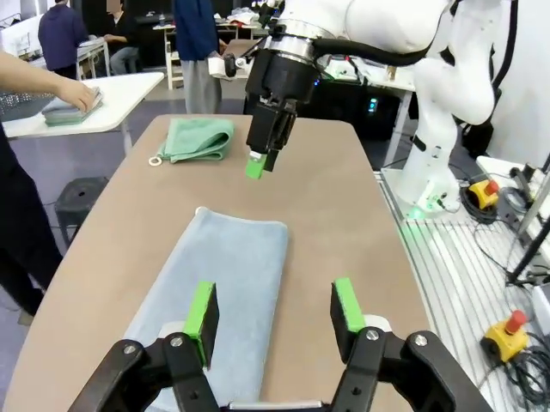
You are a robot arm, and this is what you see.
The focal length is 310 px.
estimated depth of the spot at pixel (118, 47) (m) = 3.18
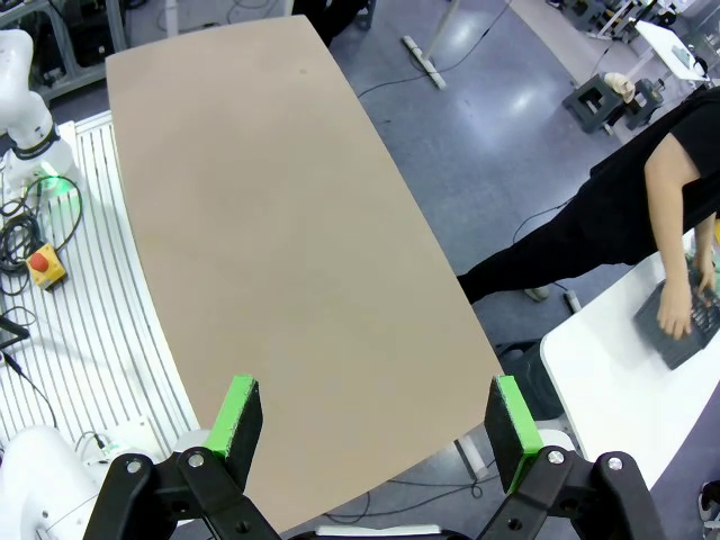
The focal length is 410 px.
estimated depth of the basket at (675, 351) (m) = 0.96
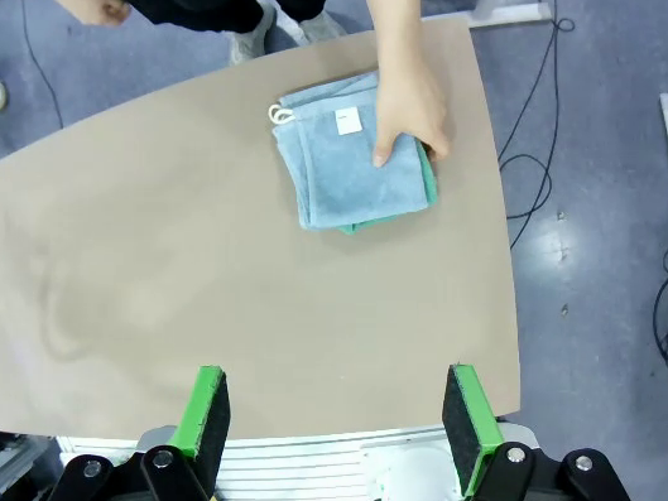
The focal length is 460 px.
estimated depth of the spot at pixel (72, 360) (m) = 0.77
